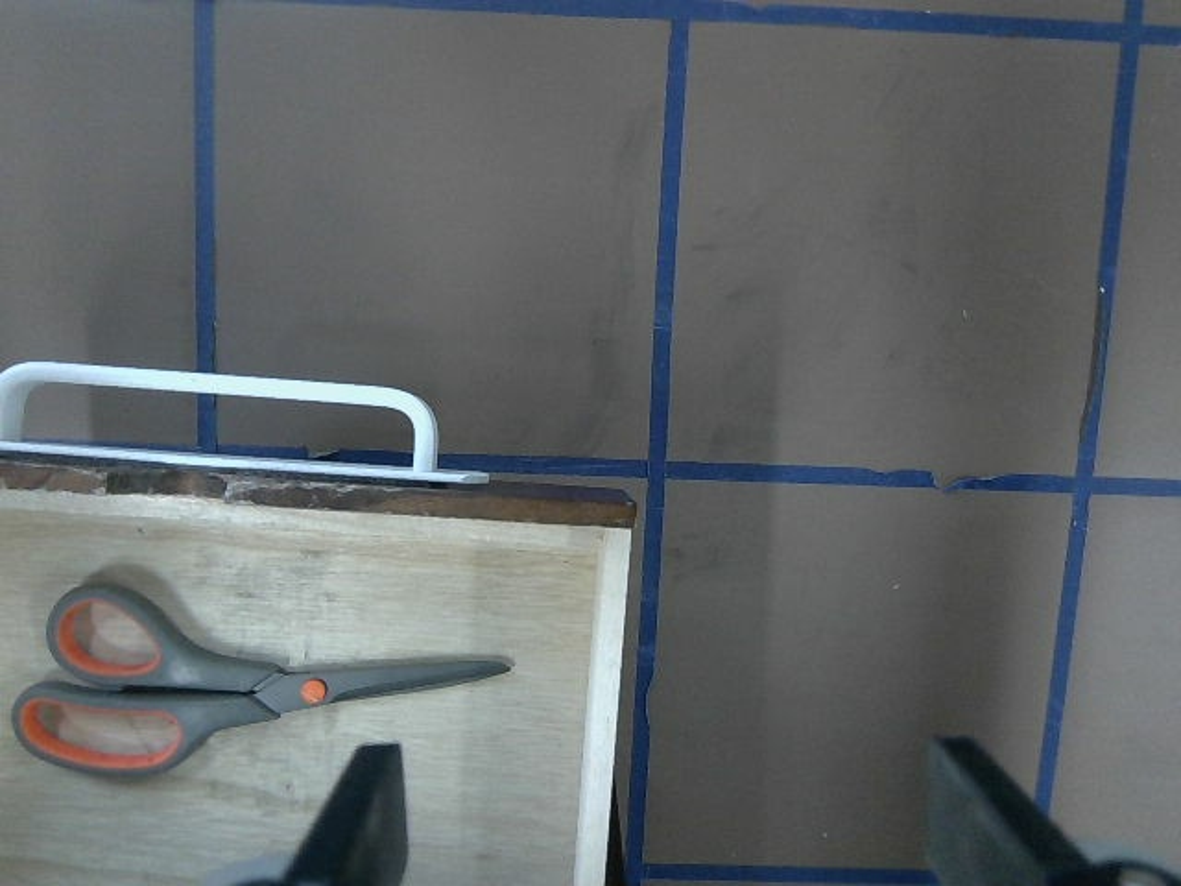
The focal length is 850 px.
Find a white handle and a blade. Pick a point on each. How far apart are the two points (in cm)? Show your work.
White handle: at (19, 379), depth ≈ 31.5 cm
Blade: at (298, 691), depth ≈ 35.3 cm
Difference across the image ≈ 15.6 cm
Depth difference = 35.3 - 31.5 = 3.8 cm
Total distance = sqrt(difference across the image^2 + depth difference^2) = sqrt(15.6^2 + 3.8^2) = 16.1 cm
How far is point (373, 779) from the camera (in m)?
0.130
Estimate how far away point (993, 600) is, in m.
0.485
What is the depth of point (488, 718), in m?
0.362
